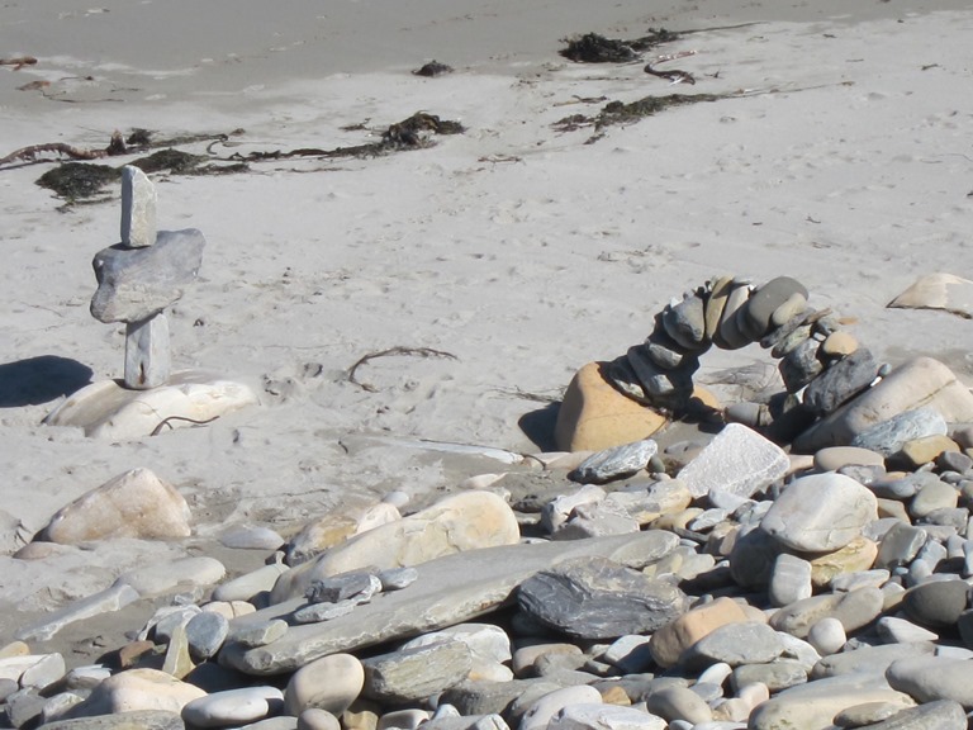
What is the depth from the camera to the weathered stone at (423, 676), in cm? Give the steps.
Edges: (362, 690), (472, 664)
Actual size across the line of sight ≈ 27.7 cm
Size in pixels = √((472 - 362)² + (690 - 664)²) = 113 px
Focal length ≈ 2700 px
Distance from the camera = focal length × actual size / size in pixels = 2700 × 27.7 / 113 = 661.9 cm
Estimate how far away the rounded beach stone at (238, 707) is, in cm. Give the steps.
Edges: (181, 716), (283, 700)
Actual size across the line of sight ≈ 25.3 cm
Size in pixels = √((283 - 181)² + (716 - 700)²) = 103 px
Distance from the camera = focal length × actual size / size in pixels = 2700 × 25.3 / 103 = 663.2 cm
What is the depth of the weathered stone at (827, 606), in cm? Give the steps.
Edges: (770, 623), (884, 603)
Actual size across the line of sight ≈ 30.2 cm
Size in pixels = √((884 - 770)² + (623 - 603)²) = 116 px
Distance from the camera = focal length × actual size / size in pixels = 2700 × 30.2 / 116 = 702.9 cm
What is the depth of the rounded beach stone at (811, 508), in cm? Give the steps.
Edges: (762, 517), (877, 517)
Actual size across the line of sight ≈ 32.3 cm
Size in pixels = 877 - 762 = 115 px
Distance from the camera = focal length × actual size / size in pixels = 2700 × 32.3 / 115 = 758.3 cm
